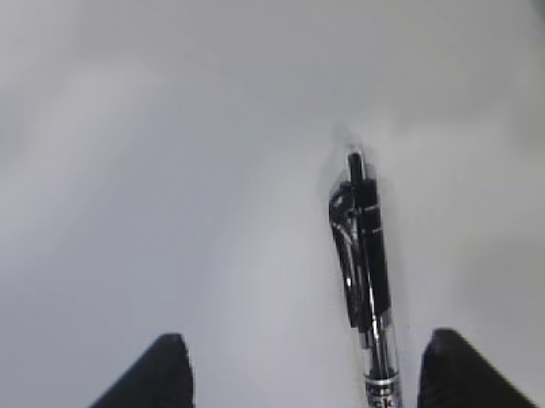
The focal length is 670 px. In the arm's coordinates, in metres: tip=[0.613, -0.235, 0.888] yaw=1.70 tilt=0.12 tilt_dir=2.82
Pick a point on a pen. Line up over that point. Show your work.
Pen: pixel (354, 206)
Spot straight below the gripper: (281, 198)
Offset right in the picture ≈ 0.022 m
Offset up in the picture ≈ 0.000 m
Picture right, in the arm's axes = (cos(yaw), sin(yaw)) = (cos(1.70), sin(1.70)) = (-0.129, 0.992)
Picture up, in the arm's axes = (-sin(yaw), cos(yaw)) = (-0.992, -0.129)
Move = offset right × picture right + offset up × picture up = 0.022 × (-0.129, 0.992) + 0.000 × (-0.992, -0.129) = (-0.003, 0.022) m
Target = tip + move = (0.613, -0.235) + (-0.003, 0.022) = (0.610, -0.213) m
Length of the move = √((-0.003)² + 0.022²) = 0.022 m
Lined up before moving (within 0.02 m)? 0.022 ≥ 0.02, so no
